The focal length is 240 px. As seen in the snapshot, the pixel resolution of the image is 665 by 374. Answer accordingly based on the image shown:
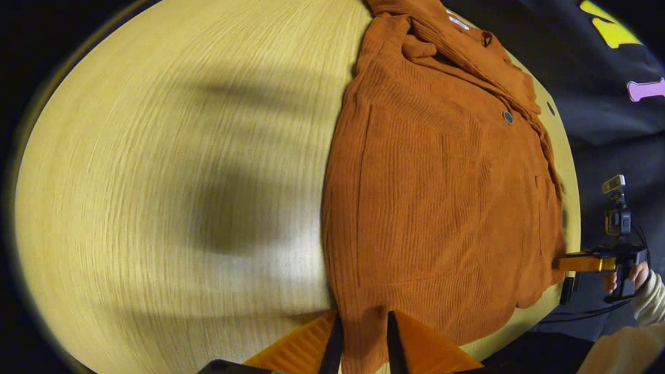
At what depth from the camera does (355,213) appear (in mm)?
144

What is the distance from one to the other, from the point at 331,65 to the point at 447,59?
153 millimetres

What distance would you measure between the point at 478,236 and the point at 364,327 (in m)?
0.14

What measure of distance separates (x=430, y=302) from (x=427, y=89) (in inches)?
8.30

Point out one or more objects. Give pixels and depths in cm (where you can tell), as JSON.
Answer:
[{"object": "pale ribbed sleeve", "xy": [658, 303]}, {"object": "orange corduroy garment", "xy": [442, 193], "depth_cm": 17.3}]

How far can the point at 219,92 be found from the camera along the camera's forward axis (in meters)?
0.14

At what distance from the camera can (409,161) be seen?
16.4 centimetres

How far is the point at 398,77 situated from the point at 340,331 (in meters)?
0.22

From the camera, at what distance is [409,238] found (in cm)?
15.4

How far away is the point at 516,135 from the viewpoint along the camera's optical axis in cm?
25.7

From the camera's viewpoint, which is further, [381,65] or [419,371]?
[381,65]

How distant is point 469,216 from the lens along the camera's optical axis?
181 mm

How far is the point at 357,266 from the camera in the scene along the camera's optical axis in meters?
0.14

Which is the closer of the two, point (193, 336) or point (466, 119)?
point (193, 336)

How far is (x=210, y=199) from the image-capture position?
0.406ft

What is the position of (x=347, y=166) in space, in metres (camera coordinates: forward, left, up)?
(0.148, -0.009, 0.015)

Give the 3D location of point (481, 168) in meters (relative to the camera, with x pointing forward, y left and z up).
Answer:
(0.202, -0.146, 0.027)
